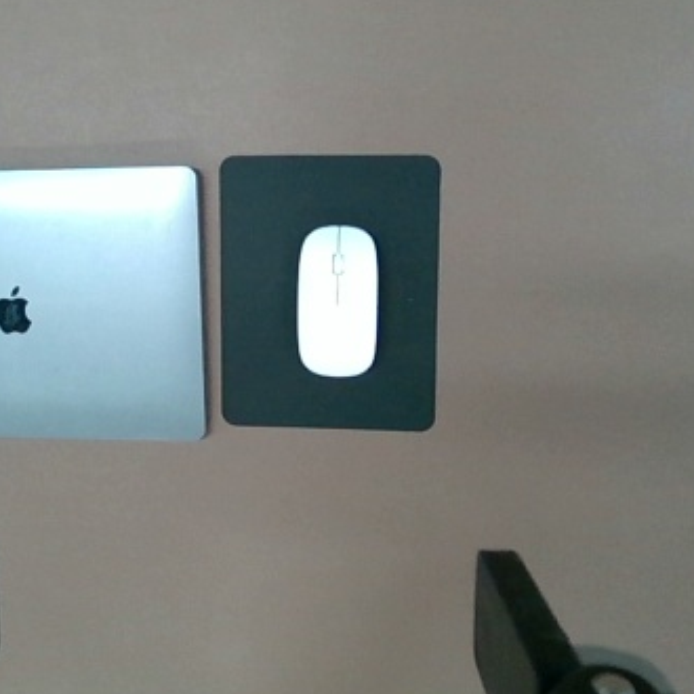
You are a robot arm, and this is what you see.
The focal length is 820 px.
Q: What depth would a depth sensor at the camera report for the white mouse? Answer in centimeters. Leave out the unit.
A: 59.9
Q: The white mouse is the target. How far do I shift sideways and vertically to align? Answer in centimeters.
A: 4.7 right, then 4.2 up
